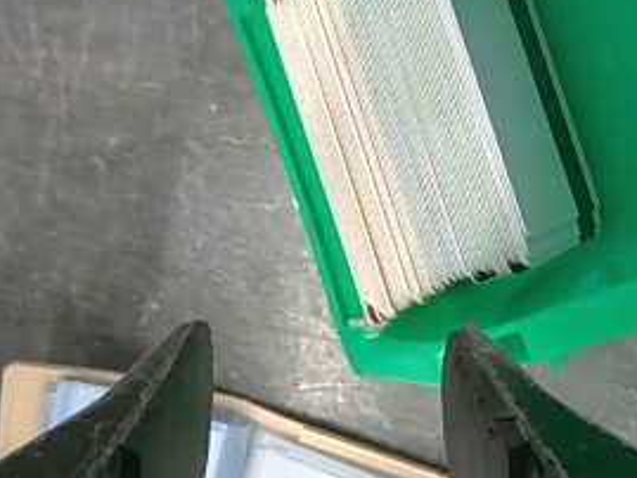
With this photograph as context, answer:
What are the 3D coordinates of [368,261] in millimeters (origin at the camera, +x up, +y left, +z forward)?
(-6, -12, 227)

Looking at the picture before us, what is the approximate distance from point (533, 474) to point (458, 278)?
13.7 cm

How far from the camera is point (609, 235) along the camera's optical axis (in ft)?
0.829

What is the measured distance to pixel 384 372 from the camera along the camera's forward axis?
0.771ft

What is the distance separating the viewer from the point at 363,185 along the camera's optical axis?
226 mm

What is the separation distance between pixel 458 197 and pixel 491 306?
0.027 metres

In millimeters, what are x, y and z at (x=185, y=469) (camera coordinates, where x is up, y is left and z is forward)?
(-29, 17, 119)

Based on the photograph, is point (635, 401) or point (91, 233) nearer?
point (635, 401)

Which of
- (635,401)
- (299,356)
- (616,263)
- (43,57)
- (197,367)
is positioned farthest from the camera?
(43,57)

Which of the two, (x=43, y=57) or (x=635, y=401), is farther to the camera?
(x=43, y=57)

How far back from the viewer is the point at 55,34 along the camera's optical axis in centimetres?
32.0

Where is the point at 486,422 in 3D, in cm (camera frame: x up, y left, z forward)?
(-2.0, -1.9, 10.3)

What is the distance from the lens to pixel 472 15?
0.222 metres

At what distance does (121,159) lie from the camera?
316mm

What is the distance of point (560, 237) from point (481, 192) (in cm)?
2.8

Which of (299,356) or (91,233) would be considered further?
(91,233)

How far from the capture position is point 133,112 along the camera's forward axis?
12.28 inches

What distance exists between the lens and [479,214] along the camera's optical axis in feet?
0.713

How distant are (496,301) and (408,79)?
0.056m

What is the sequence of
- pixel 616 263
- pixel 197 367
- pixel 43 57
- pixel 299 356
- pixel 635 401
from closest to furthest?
pixel 197 367 → pixel 616 263 → pixel 635 401 → pixel 299 356 → pixel 43 57

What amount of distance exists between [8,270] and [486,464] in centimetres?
26.9

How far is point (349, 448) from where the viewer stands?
0.296 metres

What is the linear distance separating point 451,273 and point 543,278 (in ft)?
0.072
